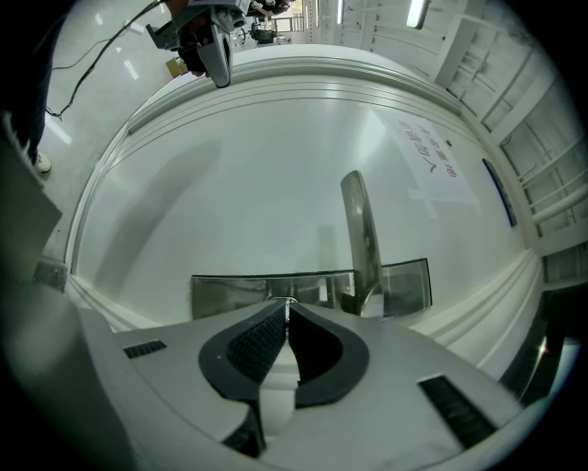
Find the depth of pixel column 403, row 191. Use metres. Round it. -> The depth is 0.20 metres.
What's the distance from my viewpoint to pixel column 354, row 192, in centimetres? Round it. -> I'd estimate 12 centimetres.
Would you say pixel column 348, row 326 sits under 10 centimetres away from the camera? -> Yes
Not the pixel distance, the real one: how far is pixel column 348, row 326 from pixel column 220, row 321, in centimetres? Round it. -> 7 centimetres or so.
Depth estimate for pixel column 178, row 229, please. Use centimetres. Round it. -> 19 centimetres, roughly.
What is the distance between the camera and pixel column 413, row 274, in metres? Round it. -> 0.15 metres or so.
